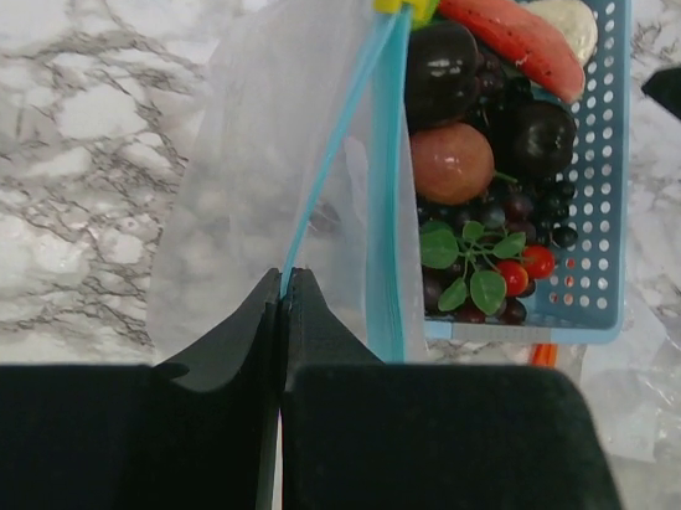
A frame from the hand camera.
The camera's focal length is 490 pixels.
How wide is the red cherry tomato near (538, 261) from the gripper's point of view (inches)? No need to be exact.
1
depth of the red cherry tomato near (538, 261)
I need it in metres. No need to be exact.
0.34
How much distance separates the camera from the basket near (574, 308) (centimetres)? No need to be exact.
39
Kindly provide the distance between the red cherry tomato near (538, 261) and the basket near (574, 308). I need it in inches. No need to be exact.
3
